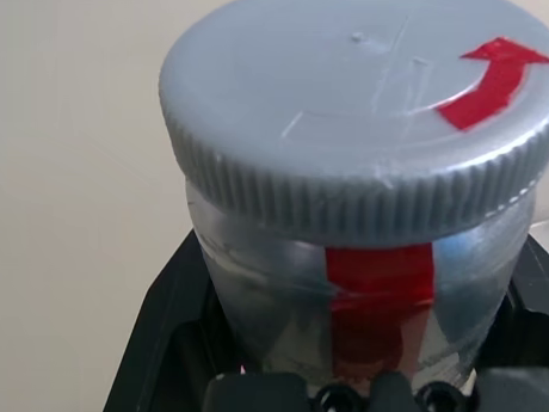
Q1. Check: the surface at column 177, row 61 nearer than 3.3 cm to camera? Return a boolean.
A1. False

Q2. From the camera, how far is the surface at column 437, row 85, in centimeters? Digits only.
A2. 6.0

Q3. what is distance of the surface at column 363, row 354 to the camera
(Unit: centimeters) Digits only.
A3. 7.3

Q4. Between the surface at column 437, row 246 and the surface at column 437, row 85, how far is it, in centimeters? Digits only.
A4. 2.1

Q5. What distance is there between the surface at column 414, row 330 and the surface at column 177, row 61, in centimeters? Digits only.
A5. 5.3

